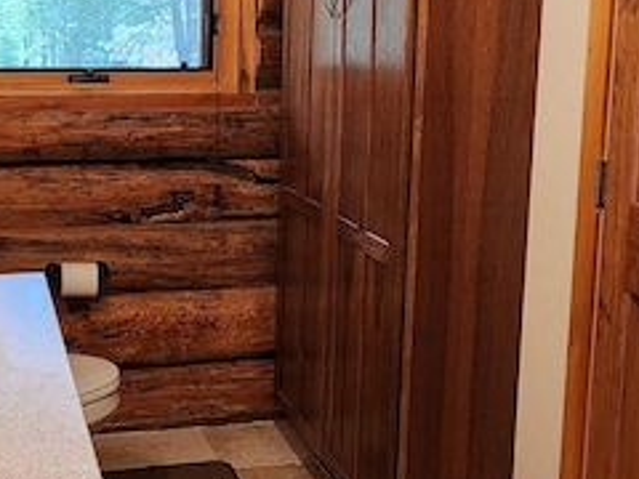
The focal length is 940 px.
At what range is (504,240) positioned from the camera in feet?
7.72

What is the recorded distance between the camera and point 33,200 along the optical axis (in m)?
2.98

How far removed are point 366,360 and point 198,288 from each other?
834mm

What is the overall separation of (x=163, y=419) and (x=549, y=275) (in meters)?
1.53

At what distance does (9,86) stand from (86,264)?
633 millimetres

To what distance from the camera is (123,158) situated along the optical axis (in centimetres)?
305

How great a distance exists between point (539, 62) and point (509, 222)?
1.27ft

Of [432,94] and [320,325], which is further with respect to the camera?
[320,325]

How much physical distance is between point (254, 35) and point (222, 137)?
0.36 metres

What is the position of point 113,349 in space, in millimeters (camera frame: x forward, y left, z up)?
(3132, 696, -370)

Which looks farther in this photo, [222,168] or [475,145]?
[222,168]

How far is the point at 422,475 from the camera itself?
2.42 m

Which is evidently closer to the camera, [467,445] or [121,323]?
[467,445]

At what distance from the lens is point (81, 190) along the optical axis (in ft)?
9.92

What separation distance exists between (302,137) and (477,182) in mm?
803

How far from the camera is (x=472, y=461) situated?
2.45 metres

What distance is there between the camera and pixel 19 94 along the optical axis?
2908 millimetres

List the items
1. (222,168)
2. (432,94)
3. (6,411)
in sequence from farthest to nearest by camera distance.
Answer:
(222,168) → (432,94) → (6,411)

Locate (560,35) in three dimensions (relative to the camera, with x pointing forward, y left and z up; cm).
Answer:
(217, -53, 46)

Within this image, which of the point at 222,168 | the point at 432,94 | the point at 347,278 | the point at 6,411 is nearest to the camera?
the point at 6,411

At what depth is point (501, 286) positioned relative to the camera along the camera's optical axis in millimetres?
2378

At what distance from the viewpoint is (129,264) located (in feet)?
10.2

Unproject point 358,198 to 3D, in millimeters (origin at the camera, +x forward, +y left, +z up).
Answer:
(2566, -98, 114)
